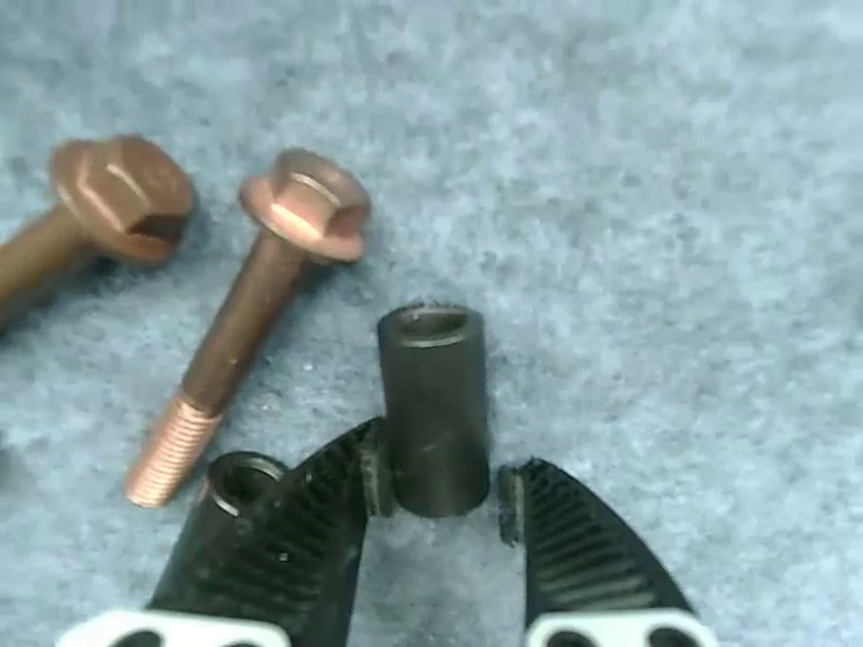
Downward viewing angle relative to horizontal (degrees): 67 degrees
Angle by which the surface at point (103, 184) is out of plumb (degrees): 78 degrees
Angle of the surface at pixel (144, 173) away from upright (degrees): 15 degrees
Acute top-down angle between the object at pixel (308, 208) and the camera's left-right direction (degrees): 61 degrees
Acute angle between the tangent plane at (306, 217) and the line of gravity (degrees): 70 degrees
